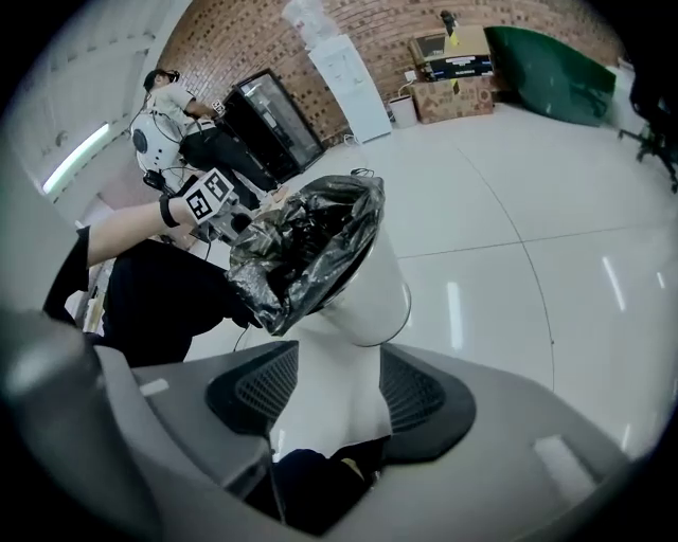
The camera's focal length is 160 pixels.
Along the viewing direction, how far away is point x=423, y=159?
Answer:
70.2 cm
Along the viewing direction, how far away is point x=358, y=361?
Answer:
38.7 cm
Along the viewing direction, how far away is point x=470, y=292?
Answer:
33.6 cm
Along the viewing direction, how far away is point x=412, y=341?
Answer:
35.3 cm
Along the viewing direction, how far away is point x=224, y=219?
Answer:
29.5 cm
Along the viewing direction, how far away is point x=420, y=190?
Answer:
60.2 cm
